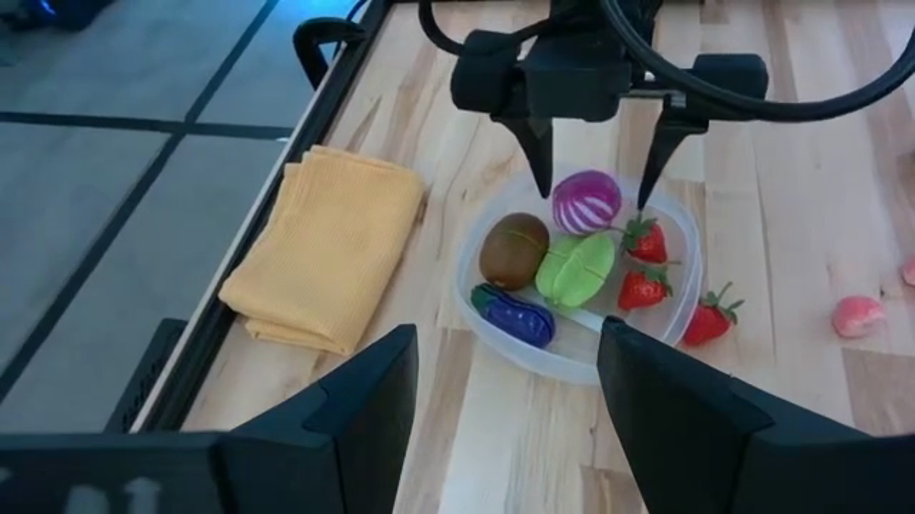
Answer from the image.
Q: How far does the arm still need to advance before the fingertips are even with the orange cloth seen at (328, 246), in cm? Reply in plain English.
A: Counting only the direction the gripper points, the orange cloth seen at (328, 246) is ahead of the jaw tips by 30.1 cm.
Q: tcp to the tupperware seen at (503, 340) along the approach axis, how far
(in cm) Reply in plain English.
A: Along where the gripper points, the separation between its tips and the tupperware seen at (503, 340) is 18.7 cm.
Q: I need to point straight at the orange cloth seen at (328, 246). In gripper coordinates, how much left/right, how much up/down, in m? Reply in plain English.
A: Aligning the claw with the orange cloth seen at (328, 246) in the gripper's frame takes 0.132 m left and 0.074 m down.
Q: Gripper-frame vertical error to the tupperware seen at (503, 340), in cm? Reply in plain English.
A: The gripper's vertical error to the tupperware seen at (503, 340), expressed in its own frame, is 10.5 cm down.
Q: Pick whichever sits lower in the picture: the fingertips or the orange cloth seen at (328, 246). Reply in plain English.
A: The fingertips are lower in the picture.
